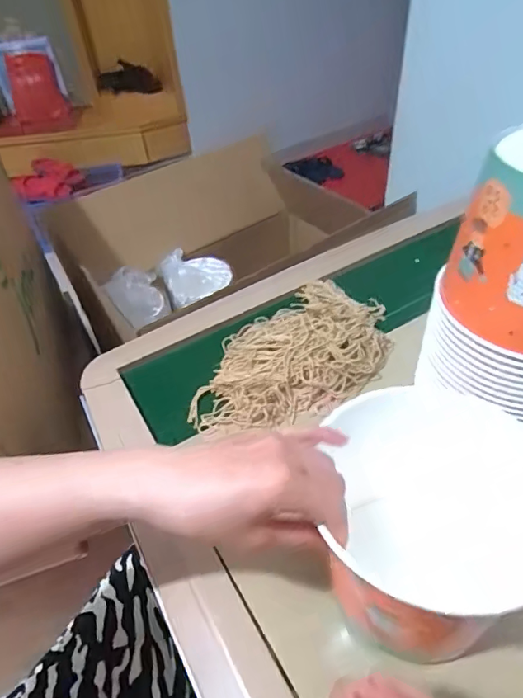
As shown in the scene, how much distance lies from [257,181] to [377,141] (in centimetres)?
93.2

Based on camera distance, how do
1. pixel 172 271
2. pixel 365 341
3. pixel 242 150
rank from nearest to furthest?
pixel 365 341, pixel 172 271, pixel 242 150

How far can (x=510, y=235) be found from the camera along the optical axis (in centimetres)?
34.2

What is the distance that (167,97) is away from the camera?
7.123 ft

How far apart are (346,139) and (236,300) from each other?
7.014 feet

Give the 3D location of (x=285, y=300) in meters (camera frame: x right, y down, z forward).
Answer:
(0.032, -0.067, 0.663)

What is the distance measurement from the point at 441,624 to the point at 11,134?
2.653 metres

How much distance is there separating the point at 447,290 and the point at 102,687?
0.509 meters

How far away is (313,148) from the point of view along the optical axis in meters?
2.556

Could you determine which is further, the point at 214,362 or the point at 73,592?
the point at 73,592

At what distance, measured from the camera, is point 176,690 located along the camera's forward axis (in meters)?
0.516

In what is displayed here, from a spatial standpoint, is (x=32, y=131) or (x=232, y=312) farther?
(x=32, y=131)

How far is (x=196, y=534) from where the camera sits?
0.271 meters

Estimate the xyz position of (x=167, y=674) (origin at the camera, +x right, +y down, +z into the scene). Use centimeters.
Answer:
(-10.1, 35.3, 52.1)

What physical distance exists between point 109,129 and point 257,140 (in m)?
0.815

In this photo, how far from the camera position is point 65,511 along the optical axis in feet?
0.961

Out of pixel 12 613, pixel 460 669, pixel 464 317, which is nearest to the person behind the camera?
pixel 460 669

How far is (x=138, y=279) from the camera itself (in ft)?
3.836

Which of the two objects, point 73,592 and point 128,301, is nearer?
point 73,592

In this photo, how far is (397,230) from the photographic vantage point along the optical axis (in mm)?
760

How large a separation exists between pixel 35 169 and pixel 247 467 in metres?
2.478

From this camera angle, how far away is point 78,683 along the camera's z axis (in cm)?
48.3

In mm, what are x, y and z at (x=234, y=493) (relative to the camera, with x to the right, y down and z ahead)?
(-15, 81, 268)
